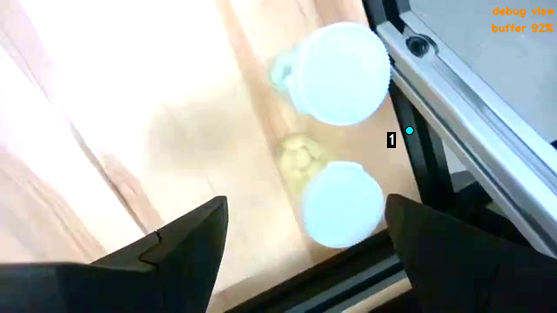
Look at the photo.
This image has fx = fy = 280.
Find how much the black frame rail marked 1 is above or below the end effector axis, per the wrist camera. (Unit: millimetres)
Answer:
up 19
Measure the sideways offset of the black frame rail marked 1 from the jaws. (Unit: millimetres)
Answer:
right 57
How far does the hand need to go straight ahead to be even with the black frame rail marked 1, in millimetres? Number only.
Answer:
48
